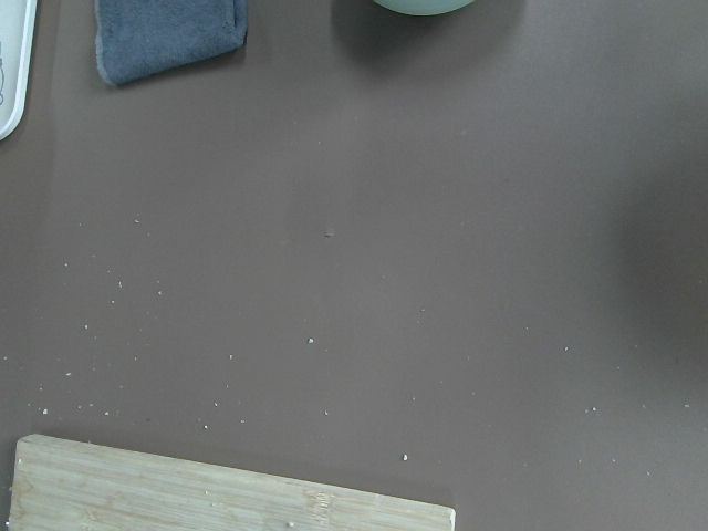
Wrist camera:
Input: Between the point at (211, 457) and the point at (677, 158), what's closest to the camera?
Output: The point at (677, 158).
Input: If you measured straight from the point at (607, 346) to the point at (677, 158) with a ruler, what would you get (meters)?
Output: 0.124 meters.
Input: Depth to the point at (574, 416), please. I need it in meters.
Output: 0.318 meters.
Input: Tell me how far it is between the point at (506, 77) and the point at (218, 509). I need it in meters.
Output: 0.352 meters.
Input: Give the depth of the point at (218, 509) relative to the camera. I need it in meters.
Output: 0.349 meters.
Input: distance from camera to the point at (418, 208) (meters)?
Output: 0.351 meters.
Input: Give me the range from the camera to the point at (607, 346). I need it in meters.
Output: 0.316 meters.
